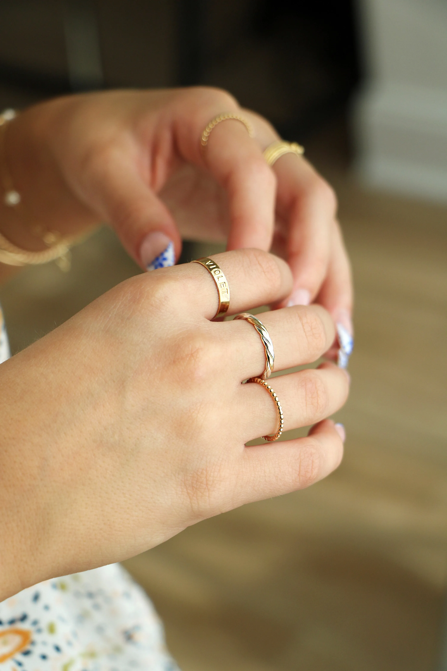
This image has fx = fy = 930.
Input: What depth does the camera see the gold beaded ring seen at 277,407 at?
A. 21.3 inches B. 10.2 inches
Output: B.
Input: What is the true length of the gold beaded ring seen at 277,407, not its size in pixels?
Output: 0.7 inches
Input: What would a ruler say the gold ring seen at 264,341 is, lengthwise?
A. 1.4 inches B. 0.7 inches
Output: B.
